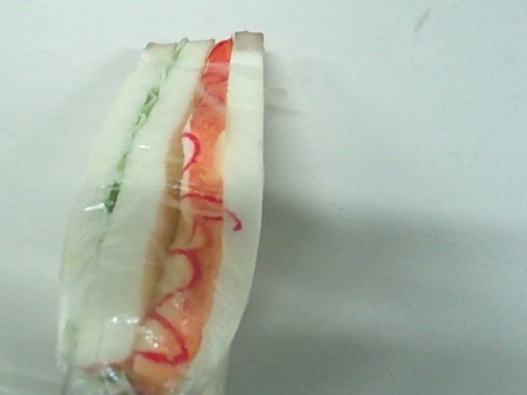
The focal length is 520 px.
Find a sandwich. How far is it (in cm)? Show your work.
Position in the image: (167, 237)
Edges: (63, 249), (248, 289)
Apparent span = √((248 - 63)² + (289 - 249)²) = 189 px
Real span ≈ 5.0 cm
Distance from the camera = focal length × real span / apparent span = 520 × 5.0 / 189 = 13.8 cm
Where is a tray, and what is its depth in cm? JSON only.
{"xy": [456, 156], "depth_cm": 21.6}
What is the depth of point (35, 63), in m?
0.218
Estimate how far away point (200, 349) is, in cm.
12.1
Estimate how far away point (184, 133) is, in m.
0.147
